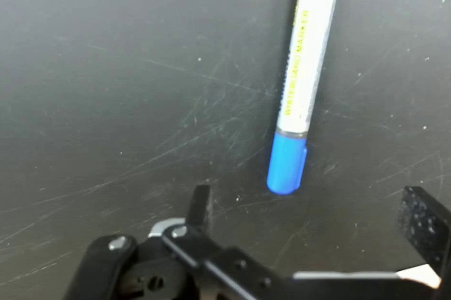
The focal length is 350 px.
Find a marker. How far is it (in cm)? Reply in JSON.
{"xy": [297, 127], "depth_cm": 18.7}
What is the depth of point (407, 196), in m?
0.155
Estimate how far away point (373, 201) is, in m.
0.229
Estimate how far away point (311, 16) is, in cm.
16.5
